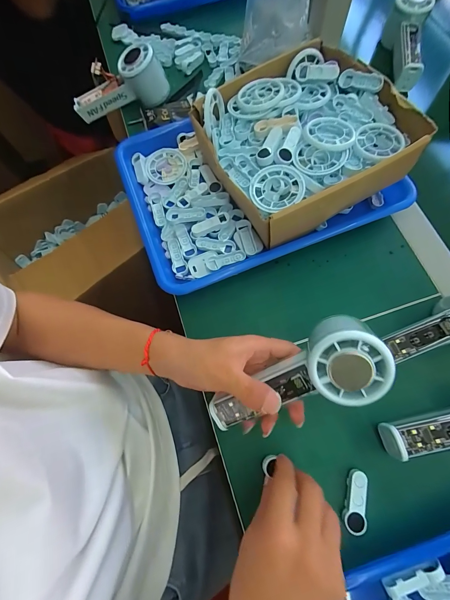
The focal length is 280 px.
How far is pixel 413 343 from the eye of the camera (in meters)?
0.28

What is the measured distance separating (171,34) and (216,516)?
76.6 centimetres

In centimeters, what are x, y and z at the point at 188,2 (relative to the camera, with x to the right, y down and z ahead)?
(-6.6, -53.4, 50.6)

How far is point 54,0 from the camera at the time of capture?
0.53 metres

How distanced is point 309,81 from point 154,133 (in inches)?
8.34

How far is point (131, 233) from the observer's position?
63.1 centimetres

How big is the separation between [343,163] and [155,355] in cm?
27.4

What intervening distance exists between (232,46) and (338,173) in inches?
13.64

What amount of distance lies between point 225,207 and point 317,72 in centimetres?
18.9

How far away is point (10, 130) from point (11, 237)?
0.69 metres

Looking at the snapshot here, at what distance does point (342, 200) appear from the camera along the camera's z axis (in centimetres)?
30.3

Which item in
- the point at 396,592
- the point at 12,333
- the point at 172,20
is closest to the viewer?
the point at 396,592

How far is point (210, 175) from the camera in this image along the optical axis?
1.272 ft

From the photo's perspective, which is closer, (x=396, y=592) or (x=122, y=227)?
(x=396, y=592)

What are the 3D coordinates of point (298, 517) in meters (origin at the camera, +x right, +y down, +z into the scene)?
(0.054, 0.160, 0.207)

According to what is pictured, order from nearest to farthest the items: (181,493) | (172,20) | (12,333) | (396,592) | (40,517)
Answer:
(40,517) → (396,592) → (12,333) → (181,493) → (172,20)

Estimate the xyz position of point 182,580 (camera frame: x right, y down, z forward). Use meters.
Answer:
(-0.050, 0.329, 0.331)

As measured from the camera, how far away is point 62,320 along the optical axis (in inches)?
11.41

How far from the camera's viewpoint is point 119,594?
0.28 metres

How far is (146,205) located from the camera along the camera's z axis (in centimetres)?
38.5

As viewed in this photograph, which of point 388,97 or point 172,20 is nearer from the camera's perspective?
point 388,97

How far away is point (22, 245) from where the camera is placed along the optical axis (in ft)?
2.42
